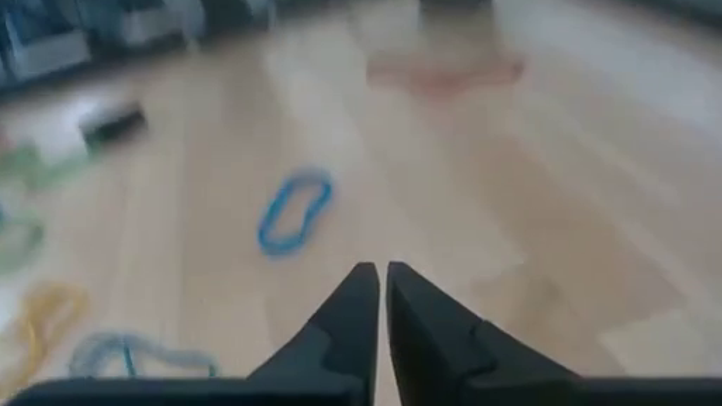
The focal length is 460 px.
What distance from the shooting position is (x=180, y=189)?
348mm

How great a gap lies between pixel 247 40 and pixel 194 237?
0.35m

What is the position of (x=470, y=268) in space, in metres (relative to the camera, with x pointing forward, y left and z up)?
(0.243, -0.058, -0.035)

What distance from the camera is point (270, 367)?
6.0 centimetres

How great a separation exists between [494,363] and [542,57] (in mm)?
397

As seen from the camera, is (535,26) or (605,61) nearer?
(605,61)

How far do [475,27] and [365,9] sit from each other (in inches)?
6.39

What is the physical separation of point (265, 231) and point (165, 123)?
218 mm

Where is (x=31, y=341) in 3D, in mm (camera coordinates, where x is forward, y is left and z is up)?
(256, 192, -81)

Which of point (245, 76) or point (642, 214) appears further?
point (245, 76)

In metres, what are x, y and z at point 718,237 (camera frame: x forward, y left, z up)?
(0.232, -0.177, -0.017)

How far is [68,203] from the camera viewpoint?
361 millimetres

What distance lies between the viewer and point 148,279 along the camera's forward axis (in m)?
0.28

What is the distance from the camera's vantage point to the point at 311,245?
0.28 m

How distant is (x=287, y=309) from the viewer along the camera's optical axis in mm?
243

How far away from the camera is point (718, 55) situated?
356 millimetres

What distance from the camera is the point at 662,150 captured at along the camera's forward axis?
288 millimetres

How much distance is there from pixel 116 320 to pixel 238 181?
0.13 meters

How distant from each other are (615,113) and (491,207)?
12.8cm

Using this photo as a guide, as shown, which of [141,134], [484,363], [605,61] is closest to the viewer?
[484,363]

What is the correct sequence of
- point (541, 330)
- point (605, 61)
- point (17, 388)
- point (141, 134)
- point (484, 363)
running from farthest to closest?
1. point (141, 134)
2. point (605, 61)
3. point (17, 388)
4. point (541, 330)
5. point (484, 363)

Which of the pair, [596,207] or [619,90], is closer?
[596,207]

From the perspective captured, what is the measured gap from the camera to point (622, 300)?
0.700 ft
